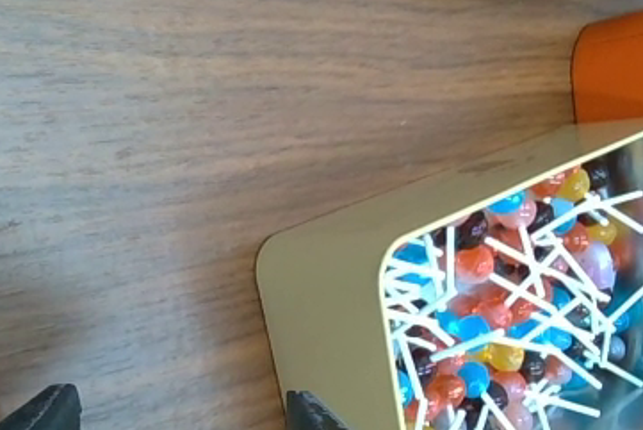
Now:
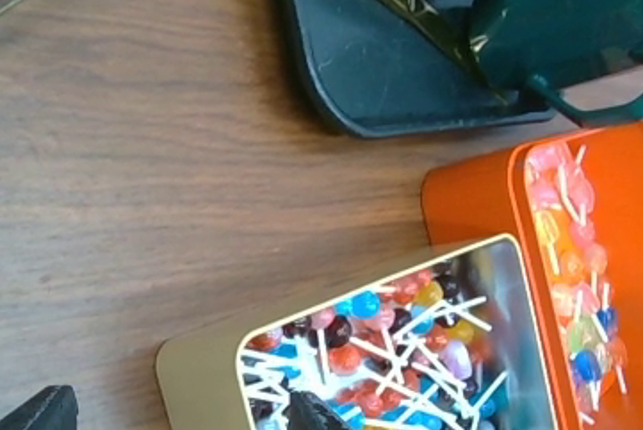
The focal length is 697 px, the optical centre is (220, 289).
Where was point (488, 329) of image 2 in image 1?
[641, 230]
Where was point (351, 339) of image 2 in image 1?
[486, 240]
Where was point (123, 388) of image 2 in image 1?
[216, 295]
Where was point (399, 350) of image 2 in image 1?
[538, 253]
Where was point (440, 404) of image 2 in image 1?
[572, 317]
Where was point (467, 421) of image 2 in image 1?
[599, 338]
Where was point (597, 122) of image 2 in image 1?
out of view
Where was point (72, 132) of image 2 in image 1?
out of view
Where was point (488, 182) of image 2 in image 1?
out of view
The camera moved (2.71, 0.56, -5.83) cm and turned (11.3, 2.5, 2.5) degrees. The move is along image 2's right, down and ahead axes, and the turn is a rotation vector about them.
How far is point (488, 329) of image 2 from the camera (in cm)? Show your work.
Same point in image 1: (641, 230)
Lens distortion: small
Corrected for the turn = (641, 230) rotated by (-11.3, -2.5, -2.5) degrees = (601, 350)
Shift in x = 601 - 488 = 113 px
Pixels from centre = 601 - 220 = 381 px
Depth = (focal length × move right - pixels from centre × move ahead) / shift = (697 × 2.71 - 381 × (-5.83)) / 113 = (1888.87 - (-2221.23)) / 113 = 4110.1 / 113 = 36.4 cm
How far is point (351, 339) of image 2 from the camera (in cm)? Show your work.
Same point in image 1: (486, 240)
Lens distortion: small
Corrected for the turn = (486, 240) rotated by (-11.3, -2.5, -2.5) degrees = (453, 367)
Shift in x = 453 - 351 = 102 px
Pixels from centre = 453 - 220 = 233 px
Depth = (focal length × move right - pixels from centre × move ahead) / shift = (697 × 2.71 - 233 × (-5.83)) / 102 = (1888.87 - (-1358.39)) / 102 = 3247.26 / 102 = 31.8 cm
